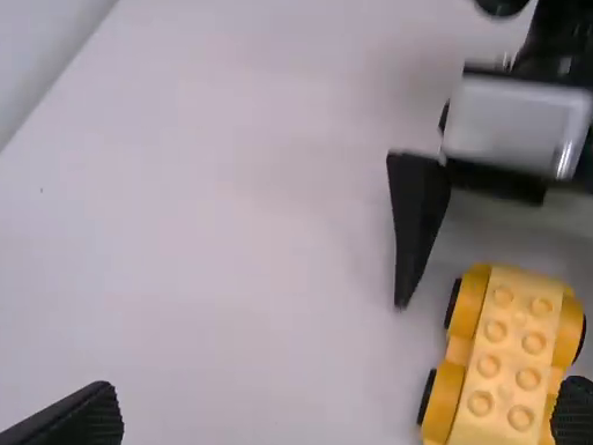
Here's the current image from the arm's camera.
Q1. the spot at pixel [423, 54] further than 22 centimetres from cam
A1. Yes.

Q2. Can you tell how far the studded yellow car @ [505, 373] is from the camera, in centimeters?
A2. 17 centimetres.

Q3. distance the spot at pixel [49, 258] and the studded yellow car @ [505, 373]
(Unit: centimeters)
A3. 28 centimetres.

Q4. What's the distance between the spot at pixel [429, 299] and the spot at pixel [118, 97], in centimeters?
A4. 29 centimetres.

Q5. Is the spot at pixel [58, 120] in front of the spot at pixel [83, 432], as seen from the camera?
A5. No.

